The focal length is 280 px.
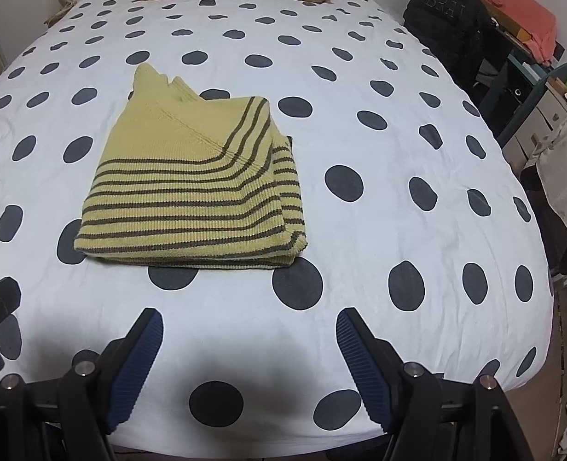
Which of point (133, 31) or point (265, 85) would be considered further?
point (133, 31)

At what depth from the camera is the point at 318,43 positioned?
2.144 feet

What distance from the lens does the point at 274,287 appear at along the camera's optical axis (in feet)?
1.029

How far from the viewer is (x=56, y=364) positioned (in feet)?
0.725

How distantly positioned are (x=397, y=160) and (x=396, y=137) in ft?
0.218

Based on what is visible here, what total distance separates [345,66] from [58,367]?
2.594ft

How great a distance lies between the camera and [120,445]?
8.97 inches

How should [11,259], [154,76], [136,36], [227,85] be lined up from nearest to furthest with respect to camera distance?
1. [11,259]
2. [154,76]
3. [227,85]
4. [136,36]

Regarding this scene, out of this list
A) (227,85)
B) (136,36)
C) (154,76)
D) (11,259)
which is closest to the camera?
(11,259)

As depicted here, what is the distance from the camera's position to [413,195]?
41.8cm

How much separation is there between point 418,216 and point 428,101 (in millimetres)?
386

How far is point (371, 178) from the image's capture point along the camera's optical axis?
41.9cm

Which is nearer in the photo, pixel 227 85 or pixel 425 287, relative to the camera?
pixel 425 287

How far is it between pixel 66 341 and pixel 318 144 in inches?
17.52

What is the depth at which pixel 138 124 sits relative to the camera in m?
0.329

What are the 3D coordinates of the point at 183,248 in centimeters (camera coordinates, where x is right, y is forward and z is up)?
(-10.2, 27.7, -1.9)

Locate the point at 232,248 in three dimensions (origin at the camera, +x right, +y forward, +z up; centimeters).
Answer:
(-5.2, 28.5, -1.9)

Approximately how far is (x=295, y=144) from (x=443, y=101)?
0.485 m

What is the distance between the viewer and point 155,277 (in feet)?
0.967

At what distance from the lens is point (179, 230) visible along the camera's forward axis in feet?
0.922

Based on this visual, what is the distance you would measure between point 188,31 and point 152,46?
4.85 inches

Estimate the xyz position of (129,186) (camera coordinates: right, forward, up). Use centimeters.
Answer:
(-17.3, 28.7, 5.1)

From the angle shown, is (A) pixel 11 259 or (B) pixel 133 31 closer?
(A) pixel 11 259
